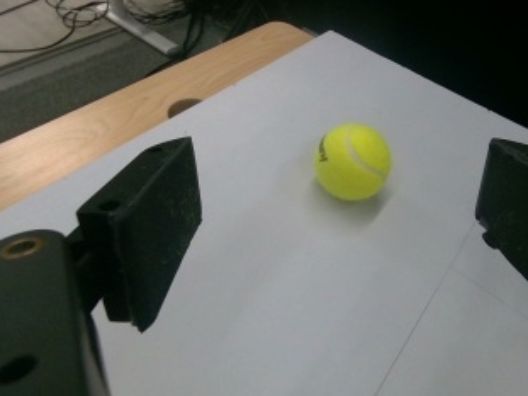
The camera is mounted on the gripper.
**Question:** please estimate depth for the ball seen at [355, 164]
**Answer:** It's 29.4cm away.

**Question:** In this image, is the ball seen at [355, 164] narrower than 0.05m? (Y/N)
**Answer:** N

